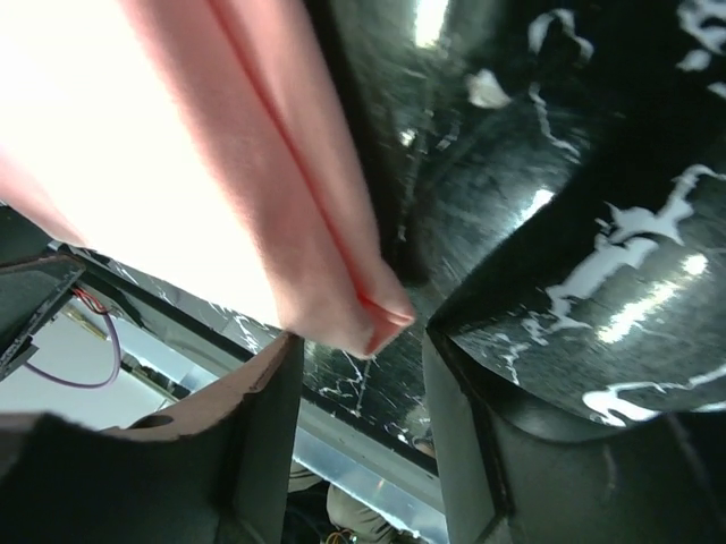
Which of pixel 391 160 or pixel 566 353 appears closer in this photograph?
pixel 391 160

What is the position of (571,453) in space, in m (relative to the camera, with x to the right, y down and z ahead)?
(0.021, 0.018, 0.045)

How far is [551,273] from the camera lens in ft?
0.322

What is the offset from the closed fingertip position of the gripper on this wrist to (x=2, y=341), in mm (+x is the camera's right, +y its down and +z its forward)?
(-185, 14, 76)

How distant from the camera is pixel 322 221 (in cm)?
10.1

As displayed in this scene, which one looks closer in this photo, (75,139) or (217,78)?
(217,78)

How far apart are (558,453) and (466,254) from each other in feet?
0.223

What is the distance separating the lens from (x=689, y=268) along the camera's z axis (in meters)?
0.079

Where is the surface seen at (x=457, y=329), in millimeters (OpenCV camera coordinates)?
(28, 16, 139)

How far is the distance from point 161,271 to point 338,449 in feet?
1.002

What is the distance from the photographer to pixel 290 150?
3.54 inches

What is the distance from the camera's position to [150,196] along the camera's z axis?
0.402ft

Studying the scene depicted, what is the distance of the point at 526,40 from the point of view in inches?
2.50

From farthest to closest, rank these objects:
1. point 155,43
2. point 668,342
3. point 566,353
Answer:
point 566,353 → point 668,342 → point 155,43

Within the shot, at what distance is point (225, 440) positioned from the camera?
65 millimetres

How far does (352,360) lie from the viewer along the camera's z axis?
21.6 centimetres

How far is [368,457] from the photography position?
1.257 ft

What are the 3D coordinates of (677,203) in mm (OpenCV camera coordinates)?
(50, -12, 71)

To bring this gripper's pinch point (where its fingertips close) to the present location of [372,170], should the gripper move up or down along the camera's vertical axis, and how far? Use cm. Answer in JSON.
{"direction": "up", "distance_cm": 4.4}

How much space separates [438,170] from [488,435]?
0.172ft

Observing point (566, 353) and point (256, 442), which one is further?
point (566, 353)

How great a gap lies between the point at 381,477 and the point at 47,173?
389 mm

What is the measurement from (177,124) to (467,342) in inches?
4.09

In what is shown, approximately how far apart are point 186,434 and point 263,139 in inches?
2.10

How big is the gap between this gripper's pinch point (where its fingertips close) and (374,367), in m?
0.062

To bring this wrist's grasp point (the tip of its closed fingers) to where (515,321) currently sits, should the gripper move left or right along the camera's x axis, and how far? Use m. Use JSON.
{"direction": "right", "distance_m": 0.042}

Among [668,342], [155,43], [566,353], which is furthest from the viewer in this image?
[566,353]
